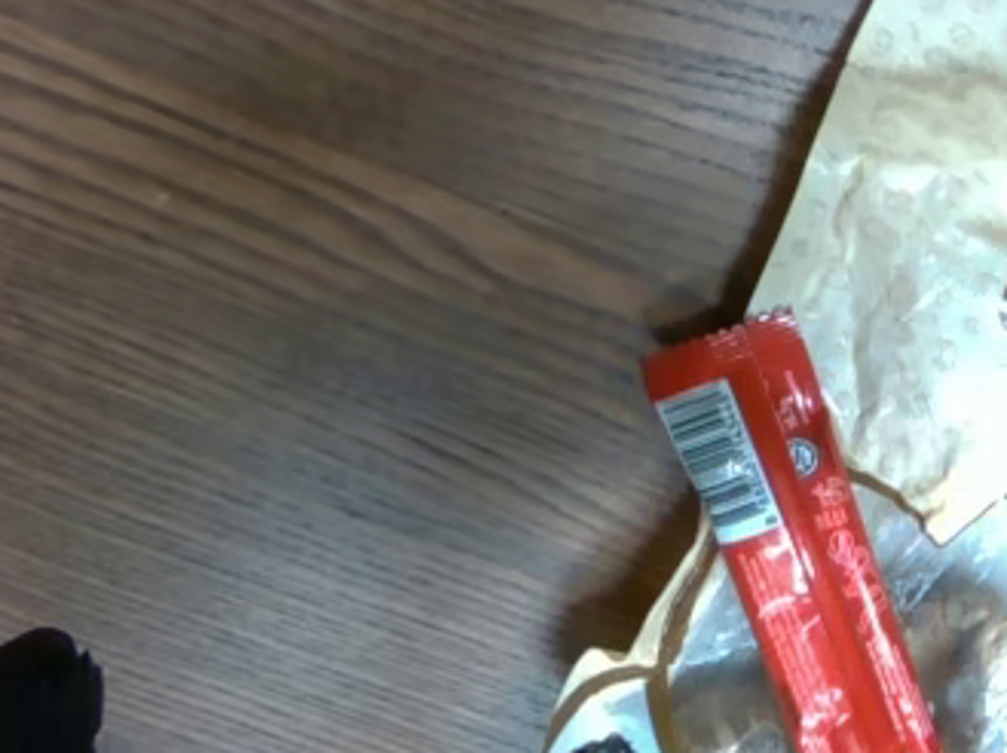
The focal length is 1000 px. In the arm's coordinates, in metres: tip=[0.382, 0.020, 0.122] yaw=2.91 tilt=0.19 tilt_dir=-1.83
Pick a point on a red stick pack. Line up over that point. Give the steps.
Red stick pack: pixel (733, 384)
Going straight down, the gripper lands at: (597, 339)
Offset right in the picture ~ 0.028 m
Offset up in the picture ~ -0.005 m
Picture right, in the arm's axes = (cos(yaw), sin(yaw)) = (cos(2.91), sin(2.91)) = (-0.973, 0.230)
Picture up, in the arm's axes = (-sin(yaw), cos(yaw)) = (-0.230, -0.973)
Move = offset right * picture right + offset up * picture up = 0.028 * (-0.973, 0.230) + (-0.005) * (-0.230, -0.973) = (-0.026, 0.011) m
Goal = tip + move = (0.382, 0.020) + (-0.026, 0.011) = (0.356, 0.031) m
Distance to move = sqrt((-0.026)**2 + 0.011**2) = 0.028 m
Lined up before moving (within 0.02 m)? 0.028 >= 0.02, so no
